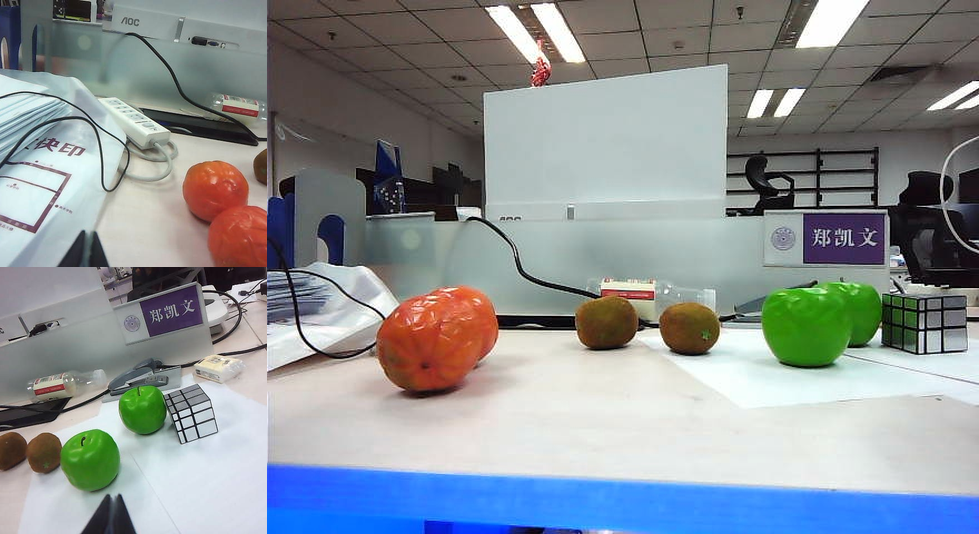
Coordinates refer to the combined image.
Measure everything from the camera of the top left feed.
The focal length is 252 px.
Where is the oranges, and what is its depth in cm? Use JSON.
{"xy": [216, 189], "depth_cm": 29.3}
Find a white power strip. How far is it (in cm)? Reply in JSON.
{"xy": [133, 122], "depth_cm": 46.7}
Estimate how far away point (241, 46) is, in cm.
71.2
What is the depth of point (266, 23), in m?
0.678
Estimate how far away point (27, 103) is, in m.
0.380
